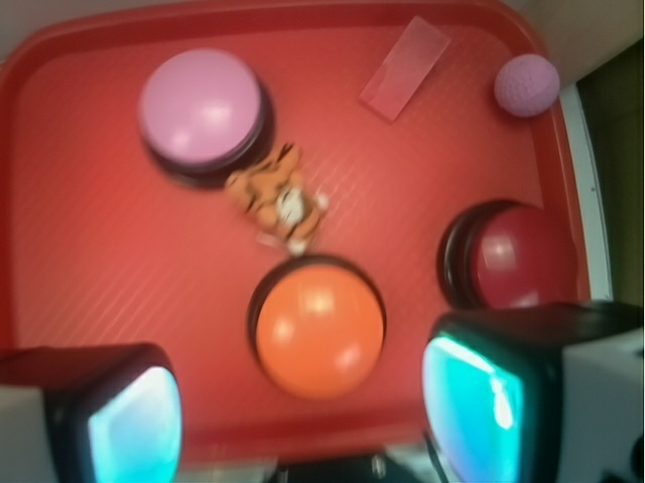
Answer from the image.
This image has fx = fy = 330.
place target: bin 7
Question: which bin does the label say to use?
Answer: The label says bin 7.

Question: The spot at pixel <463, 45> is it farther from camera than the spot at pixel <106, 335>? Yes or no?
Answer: Yes.

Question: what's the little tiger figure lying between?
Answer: It's lying between the pink and orange domed buttons.

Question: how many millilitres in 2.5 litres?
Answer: There are 2500 millilitres in 2.5 litres.

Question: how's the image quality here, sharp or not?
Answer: A bit soft, with some glare

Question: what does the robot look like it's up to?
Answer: Probably picking or sorting objects in a tray

